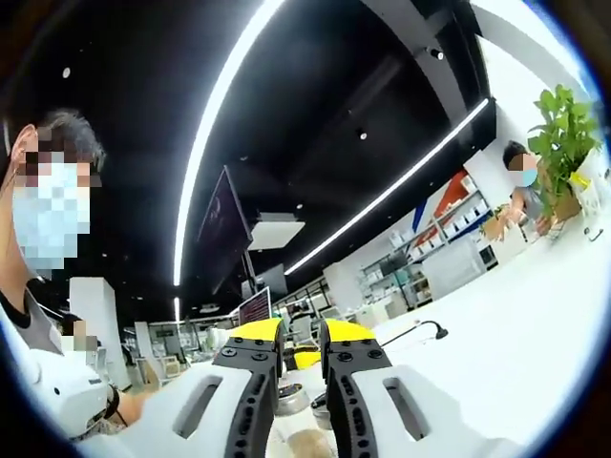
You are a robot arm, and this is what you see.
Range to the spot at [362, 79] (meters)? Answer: 2.0 metres
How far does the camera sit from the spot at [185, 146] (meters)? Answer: 2.1 metres
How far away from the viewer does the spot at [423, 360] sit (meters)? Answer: 0.3 metres
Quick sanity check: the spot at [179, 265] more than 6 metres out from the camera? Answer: No
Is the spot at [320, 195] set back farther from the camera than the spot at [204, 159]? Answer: Yes
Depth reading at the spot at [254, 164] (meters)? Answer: 2.8 metres
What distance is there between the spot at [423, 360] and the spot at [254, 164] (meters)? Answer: 3.0 metres
